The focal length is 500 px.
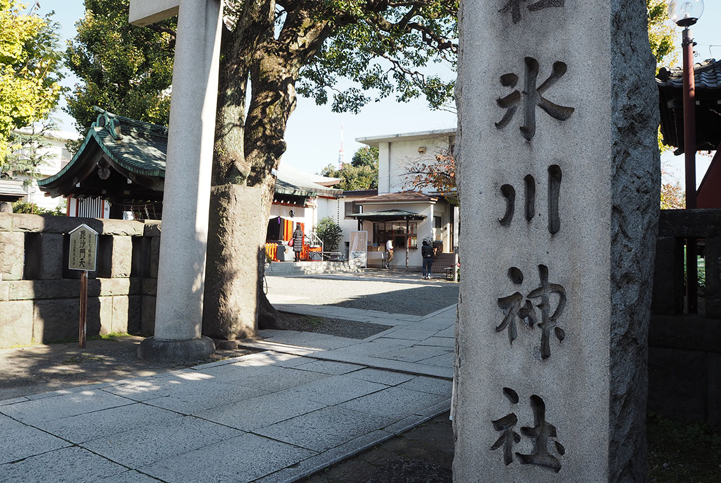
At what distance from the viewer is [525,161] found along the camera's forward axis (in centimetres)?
272

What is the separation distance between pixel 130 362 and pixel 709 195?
32.4ft

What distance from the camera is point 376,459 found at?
3471mm

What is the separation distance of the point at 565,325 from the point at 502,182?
0.83 m

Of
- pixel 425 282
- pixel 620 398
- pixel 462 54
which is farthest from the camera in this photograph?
pixel 425 282

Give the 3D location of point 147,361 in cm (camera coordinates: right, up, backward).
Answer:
(-260, -147, -613)

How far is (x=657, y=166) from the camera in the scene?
2.85 metres

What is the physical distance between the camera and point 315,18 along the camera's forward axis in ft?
27.8

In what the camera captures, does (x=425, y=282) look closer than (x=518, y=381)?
No

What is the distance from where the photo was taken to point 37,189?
103 feet

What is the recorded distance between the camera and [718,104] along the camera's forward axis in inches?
299

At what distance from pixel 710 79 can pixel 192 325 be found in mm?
8046

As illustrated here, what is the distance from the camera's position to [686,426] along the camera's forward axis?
13.1 feet

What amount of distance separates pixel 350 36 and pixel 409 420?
24.5ft

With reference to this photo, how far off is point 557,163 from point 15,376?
5.64 m

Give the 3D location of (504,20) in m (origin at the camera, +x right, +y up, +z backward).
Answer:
(0.81, 1.24, -2.82)

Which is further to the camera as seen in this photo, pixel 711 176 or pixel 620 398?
pixel 711 176

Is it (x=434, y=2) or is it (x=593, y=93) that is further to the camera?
(x=434, y=2)

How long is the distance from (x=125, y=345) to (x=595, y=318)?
6.45m

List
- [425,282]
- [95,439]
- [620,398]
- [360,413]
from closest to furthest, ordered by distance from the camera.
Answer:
[620,398] → [95,439] → [360,413] → [425,282]

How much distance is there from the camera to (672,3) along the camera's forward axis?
24.1ft

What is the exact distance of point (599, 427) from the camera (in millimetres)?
2434

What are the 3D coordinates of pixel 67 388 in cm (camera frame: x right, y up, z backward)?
(-286, -144, -490)
